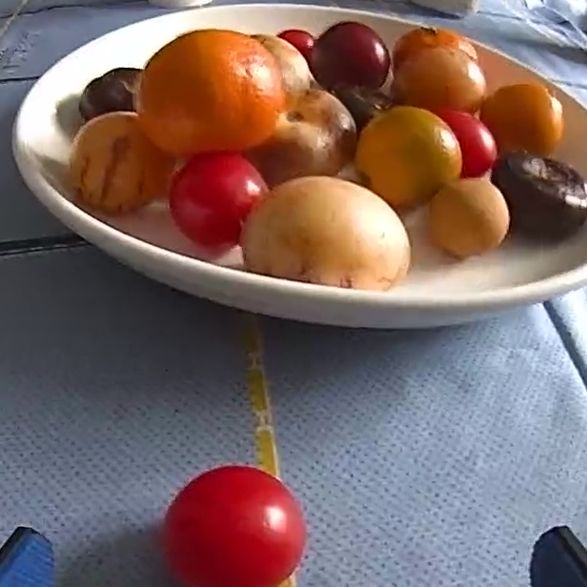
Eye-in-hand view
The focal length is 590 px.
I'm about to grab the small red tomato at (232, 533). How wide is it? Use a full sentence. For the small red tomato at (232, 533), the width is 1.2 inches.
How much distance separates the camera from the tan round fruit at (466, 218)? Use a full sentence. From the lens, the tan round fruit at (466, 218) is about 7.2 inches away.
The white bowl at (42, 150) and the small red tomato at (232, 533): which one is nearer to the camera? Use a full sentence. Between the small red tomato at (232, 533) and the white bowl at (42, 150), the nearer to the camera turns out to be the small red tomato.
